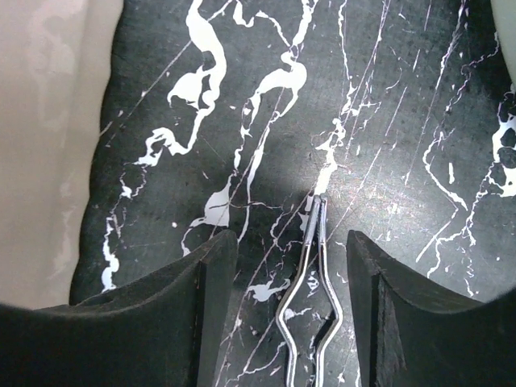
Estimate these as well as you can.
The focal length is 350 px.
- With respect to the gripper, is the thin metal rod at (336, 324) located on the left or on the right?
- Right.
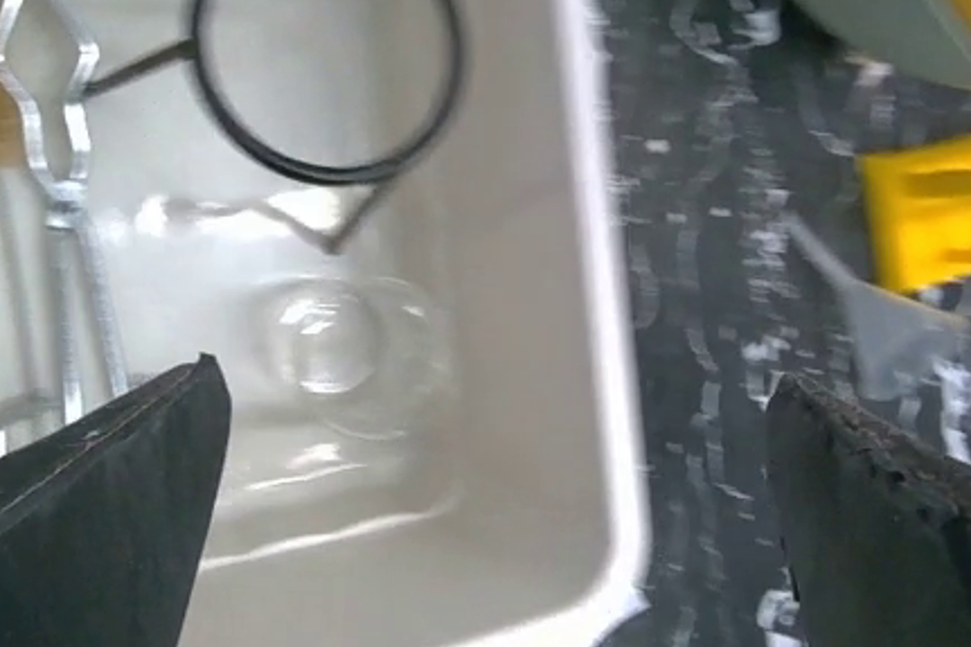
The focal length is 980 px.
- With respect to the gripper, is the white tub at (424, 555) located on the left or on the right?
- Left.
